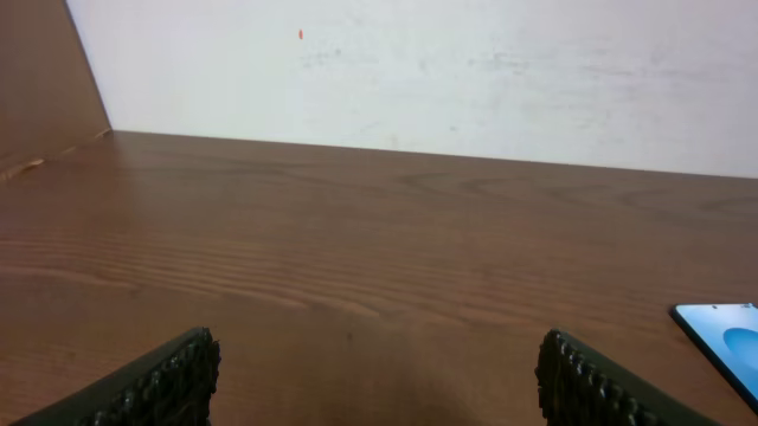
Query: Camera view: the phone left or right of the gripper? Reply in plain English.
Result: To center on the phone, the arm must translate right.
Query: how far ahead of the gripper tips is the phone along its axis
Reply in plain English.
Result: Along the tool axis, the phone sits beyond the tool tip by 6.6 in.
